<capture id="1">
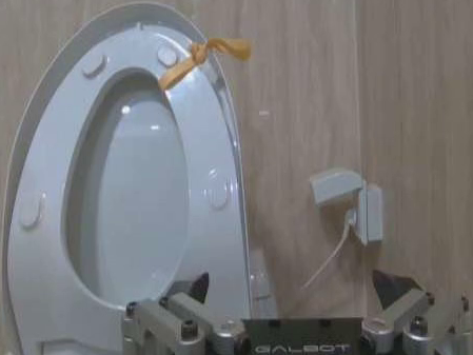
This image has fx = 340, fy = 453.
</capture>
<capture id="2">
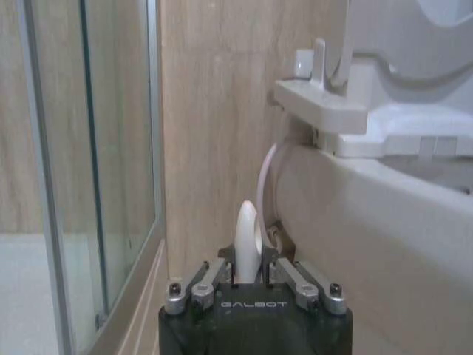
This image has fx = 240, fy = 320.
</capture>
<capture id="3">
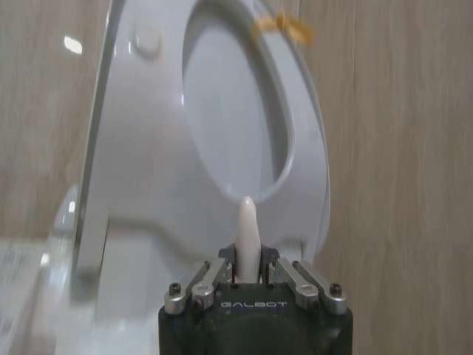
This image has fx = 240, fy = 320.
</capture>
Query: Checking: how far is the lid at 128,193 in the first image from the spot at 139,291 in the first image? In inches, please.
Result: 5.1
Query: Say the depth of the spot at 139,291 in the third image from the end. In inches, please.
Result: 23.2
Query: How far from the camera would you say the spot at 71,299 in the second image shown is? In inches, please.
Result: 12.7
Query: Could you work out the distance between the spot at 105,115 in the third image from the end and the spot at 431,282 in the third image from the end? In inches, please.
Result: 23.6
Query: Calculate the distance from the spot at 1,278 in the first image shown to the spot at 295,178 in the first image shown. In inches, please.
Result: 22.9
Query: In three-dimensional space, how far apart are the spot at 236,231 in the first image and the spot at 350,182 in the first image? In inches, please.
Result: 12.3
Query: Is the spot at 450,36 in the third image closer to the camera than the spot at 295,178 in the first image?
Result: yes
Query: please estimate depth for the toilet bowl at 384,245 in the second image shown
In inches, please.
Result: 12.0
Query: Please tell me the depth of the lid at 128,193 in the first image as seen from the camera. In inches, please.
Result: 24.5
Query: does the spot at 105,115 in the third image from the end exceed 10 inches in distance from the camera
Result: yes
